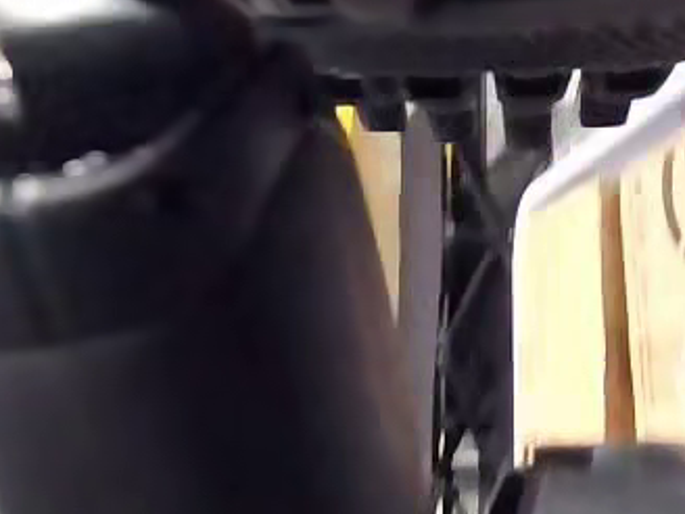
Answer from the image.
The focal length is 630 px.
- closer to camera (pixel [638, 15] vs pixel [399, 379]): pixel [638, 15]
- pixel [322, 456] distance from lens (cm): 7.0
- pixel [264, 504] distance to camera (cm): 6.5
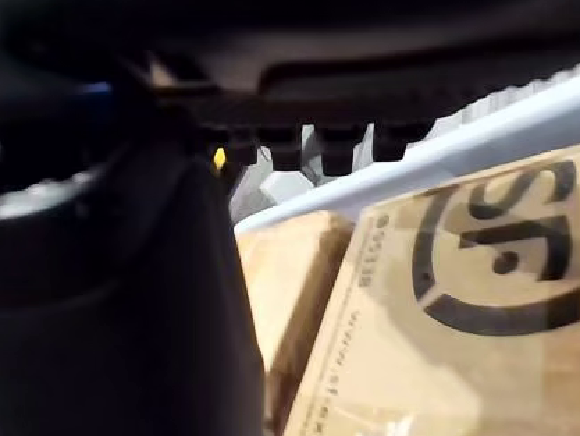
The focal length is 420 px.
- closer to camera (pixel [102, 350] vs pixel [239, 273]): pixel [102, 350]
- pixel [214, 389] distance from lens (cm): 6.5
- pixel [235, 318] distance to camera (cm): 7.0
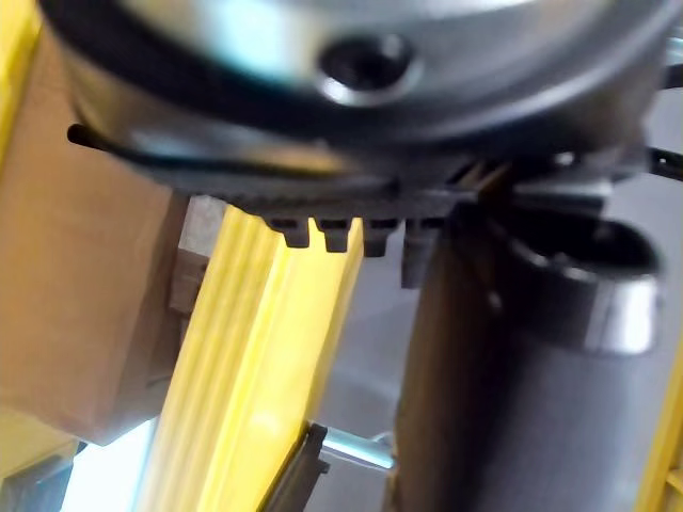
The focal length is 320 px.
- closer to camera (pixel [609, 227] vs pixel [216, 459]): pixel [609, 227]
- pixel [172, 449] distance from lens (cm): 20.3
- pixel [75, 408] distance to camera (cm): 44.5
